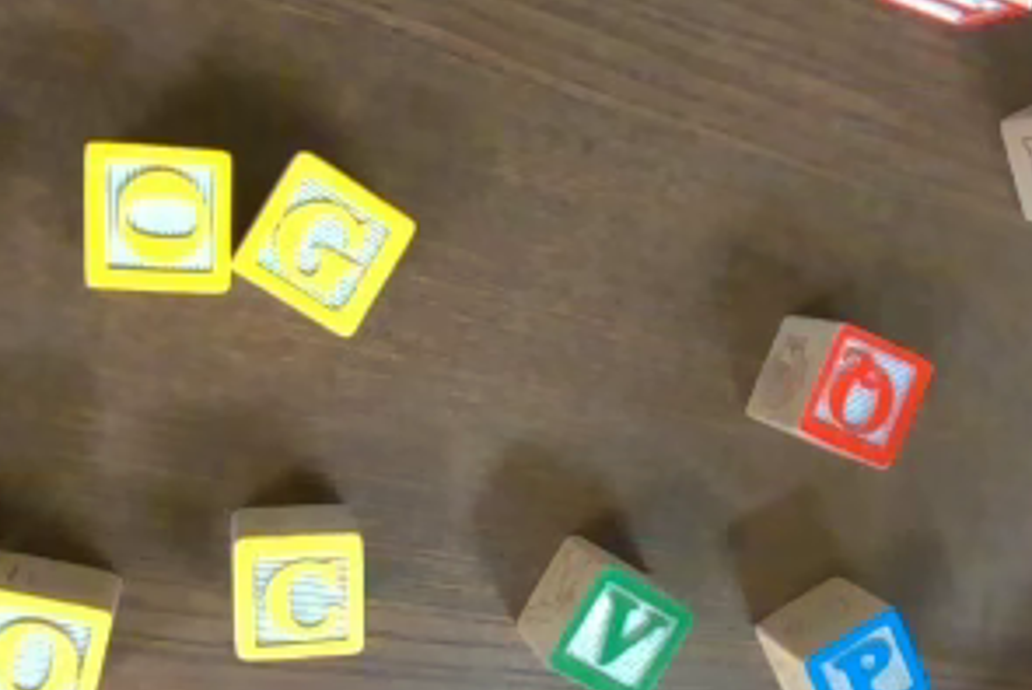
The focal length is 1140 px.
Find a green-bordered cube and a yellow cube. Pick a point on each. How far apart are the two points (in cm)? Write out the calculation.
Green-bordered cube: at (599, 621), depth ≈ 28.7 cm
Yellow cube: at (330, 239), depth ≈ 25.2 cm
Difference across the image ≈ 10.8 cm
Depth difference = 28.7 − 25.2 = 3.5 cm
Total distance = √(difference across the image² + depth difference²) = √(10.8² + 3.5²) = 11.4 cm
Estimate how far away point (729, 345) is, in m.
0.313
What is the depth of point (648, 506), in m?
0.317
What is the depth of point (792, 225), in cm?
31.0
